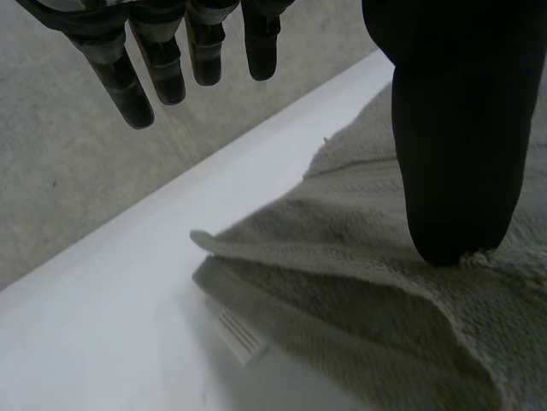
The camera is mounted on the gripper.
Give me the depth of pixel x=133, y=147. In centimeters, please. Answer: 59.5 cm
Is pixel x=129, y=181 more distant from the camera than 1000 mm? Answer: no
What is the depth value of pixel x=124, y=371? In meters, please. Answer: 0.288 m
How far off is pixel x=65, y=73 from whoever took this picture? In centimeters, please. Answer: 53.0 cm
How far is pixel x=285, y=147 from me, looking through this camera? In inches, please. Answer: 21.5 in
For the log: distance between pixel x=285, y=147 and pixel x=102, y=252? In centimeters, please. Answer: 32.0 cm
